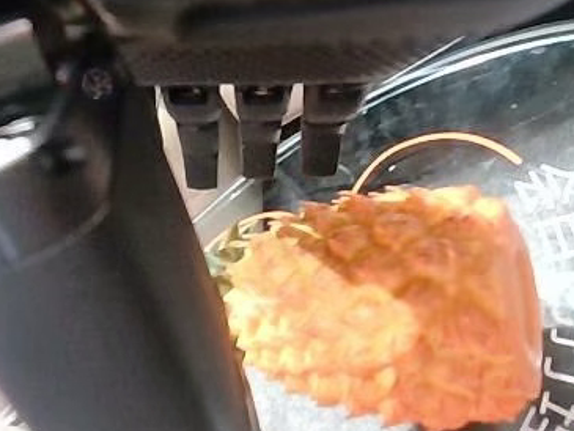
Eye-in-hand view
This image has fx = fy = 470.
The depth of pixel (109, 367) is 7 centimeters.
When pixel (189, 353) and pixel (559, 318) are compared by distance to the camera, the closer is pixel (189, 353).
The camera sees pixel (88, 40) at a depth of 6 centimeters.
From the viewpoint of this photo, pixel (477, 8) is 6 centimeters away.
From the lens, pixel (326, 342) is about 16 centimeters away.
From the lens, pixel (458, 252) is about 16 centimeters away.
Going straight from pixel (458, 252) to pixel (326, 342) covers 5 centimeters.
